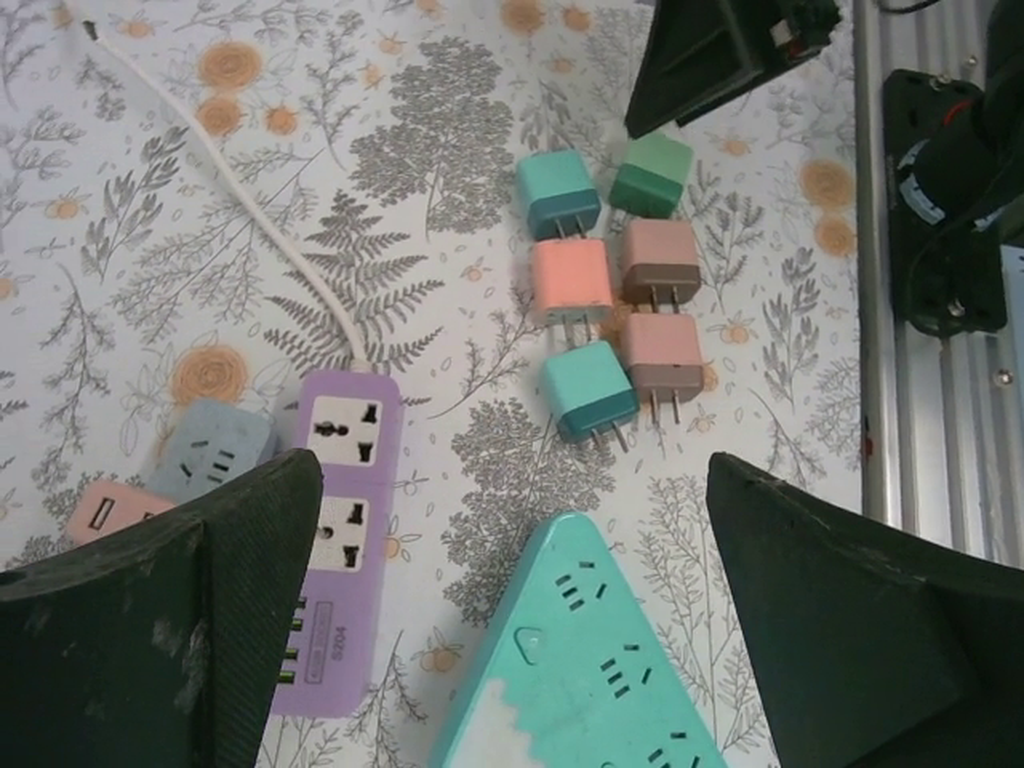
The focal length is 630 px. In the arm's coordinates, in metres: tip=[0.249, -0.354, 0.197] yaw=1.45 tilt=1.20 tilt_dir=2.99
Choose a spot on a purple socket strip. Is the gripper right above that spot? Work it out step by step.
Purple socket strip: at (343, 544)
Where the gripper would land: (487, 539)
Error right in the image: about -0.068 m
Error up in the image: about -0.007 m
Image right, in the arm's axes = (cos(yaw), sin(yaw)) = (cos(1.45), sin(1.45)) = (0.121, 0.993)
Image up, in the arm's axes = (-sin(yaw), cos(yaw)) = (-0.993, 0.121)
Move = error right * image right + error up * image up = -0.068 * (0.121, 0.993) + (-0.007) * (-0.993, 0.121) = (-0.001, -0.068) m
Goal = tip + move = (0.249, -0.354) + (-0.001, -0.068) = (0.248, -0.422) m
Distance to move = sqrt((-0.001)^2 + (-0.068)^2) = 0.068 m
Lined up (within 0.02 m)? 0.068 >= 0.02, so no
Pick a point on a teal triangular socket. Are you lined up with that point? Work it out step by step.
Teal triangular socket: at (592, 672)
Where the gripper would land: (487, 539)
Error right in the image: about 0.048 m
Error up in the image: about -0.062 m
Image right, in the arm's axes = (cos(yaw), sin(yaw)) = (cos(1.45), sin(1.45)) = (0.121, 0.993)
Image up, in the arm's axes = (-sin(yaw), cos(yaw)) = (-0.993, 0.121)
Move = error right * image right + error up * image up = 0.048 * (0.121, 0.993) + (-0.062) * (-0.993, 0.121) = (0.067, 0.040) m
Goal = tip + move = (0.249, -0.354) + (0.067, 0.040) = (0.316, -0.314) m
Distance to move = sqrt(0.067^2 + 0.040^2) = 0.078 m
Lined up (within 0.02 m)? 0.078 >= 0.02, so no
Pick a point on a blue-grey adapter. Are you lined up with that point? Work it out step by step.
Blue-grey adapter: at (208, 458)
Where the gripper would land: (487, 539)
Error right in the image: about -0.136 m
Error up in the image: about 0.033 m
Image right, in the arm's axes = (cos(yaw), sin(yaw)) = (cos(1.45), sin(1.45)) = (0.121, 0.993)
Image up, in the arm's axes = (-sin(yaw), cos(yaw)) = (-0.993, 0.121)
Move = error right * image right + error up * image up = -0.136 * (0.121, 0.993) + 0.033 * (-0.993, 0.121) = (-0.049, -0.131) m
Goal = tip + move = (0.249, -0.354) + (-0.049, -0.131) = (0.200, -0.485) m
Distance to move = sqrt((-0.049)^2 + (-0.131)^2) = 0.140 m
Lined up (within 0.02 m)? 0.140 >= 0.02, so no
